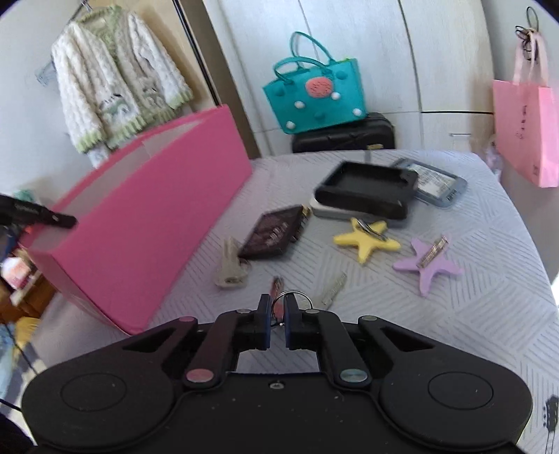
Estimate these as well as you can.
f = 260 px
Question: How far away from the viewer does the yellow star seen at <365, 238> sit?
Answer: 20.1 cm

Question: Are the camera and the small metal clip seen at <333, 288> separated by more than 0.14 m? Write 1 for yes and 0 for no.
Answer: 1

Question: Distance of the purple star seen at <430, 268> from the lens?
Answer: 16.5 cm

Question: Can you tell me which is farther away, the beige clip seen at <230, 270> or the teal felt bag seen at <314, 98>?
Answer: the teal felt bag

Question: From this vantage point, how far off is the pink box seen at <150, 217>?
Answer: 21.2 cm

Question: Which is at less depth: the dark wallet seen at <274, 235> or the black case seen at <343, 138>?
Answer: the dark wallet

